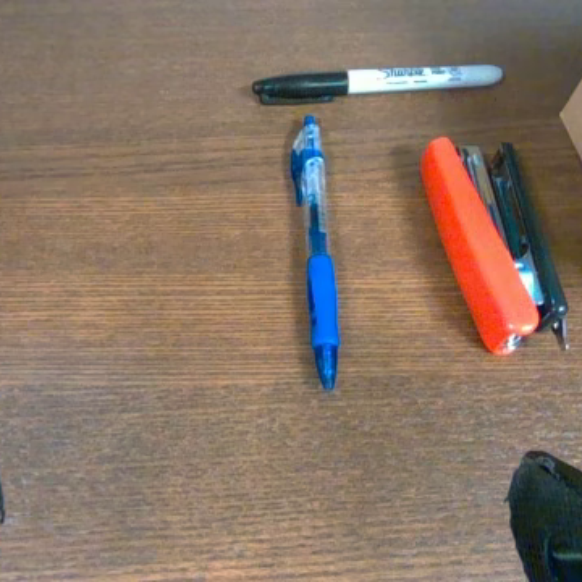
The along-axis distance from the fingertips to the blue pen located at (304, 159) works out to 18 cm.
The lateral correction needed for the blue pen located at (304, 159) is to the right.
